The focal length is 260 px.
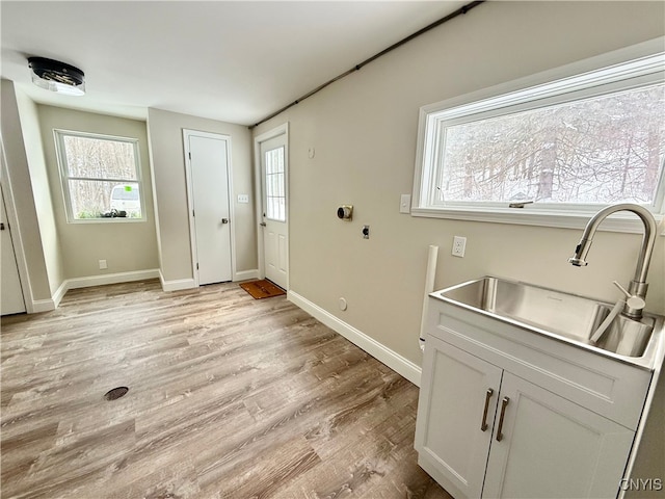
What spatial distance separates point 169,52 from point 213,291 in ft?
9.09

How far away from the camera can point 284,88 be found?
8.43 ft

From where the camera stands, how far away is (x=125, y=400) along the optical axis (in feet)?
5.68

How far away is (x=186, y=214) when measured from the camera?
12.0 feet

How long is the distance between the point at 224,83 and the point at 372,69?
1431 mm

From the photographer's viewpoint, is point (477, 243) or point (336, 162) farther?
point (336, 162)

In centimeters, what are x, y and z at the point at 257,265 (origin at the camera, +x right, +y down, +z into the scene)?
(-127, 27, 439)

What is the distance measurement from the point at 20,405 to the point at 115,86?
2.80m

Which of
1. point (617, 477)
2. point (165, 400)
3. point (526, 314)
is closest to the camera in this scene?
point (617, 477)

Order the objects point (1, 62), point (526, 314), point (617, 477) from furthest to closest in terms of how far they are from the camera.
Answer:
point (1, 62) → point (526, 314) → point (617, 477)

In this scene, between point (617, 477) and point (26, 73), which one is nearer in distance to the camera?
point (617, 477)

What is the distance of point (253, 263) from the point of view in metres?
4.35

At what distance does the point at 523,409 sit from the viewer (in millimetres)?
931

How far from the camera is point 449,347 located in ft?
3.74

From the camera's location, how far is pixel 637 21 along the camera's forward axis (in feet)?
3.26

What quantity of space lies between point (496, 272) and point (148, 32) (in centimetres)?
267

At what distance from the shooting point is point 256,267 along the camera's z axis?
14.4ft

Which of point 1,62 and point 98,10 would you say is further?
point 1,62

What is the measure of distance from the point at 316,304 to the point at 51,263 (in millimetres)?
3234

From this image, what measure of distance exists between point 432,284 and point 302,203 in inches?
70.2

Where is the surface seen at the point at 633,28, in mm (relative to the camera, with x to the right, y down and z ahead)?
(1159, -851, 1004)

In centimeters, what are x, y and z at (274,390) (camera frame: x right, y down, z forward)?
(-41, 100, 184)

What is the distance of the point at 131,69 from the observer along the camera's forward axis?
2.24 meters
